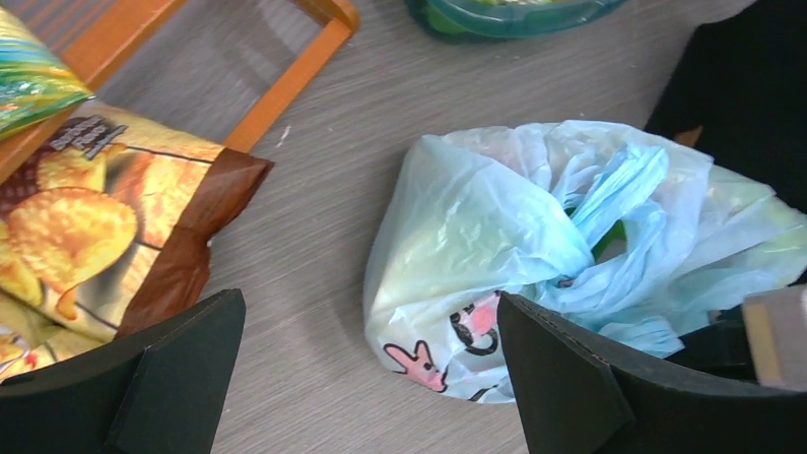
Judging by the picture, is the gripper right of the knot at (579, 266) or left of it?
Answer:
left
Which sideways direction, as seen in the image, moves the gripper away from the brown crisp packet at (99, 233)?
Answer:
right
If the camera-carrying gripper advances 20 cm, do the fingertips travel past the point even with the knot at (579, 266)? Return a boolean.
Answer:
true
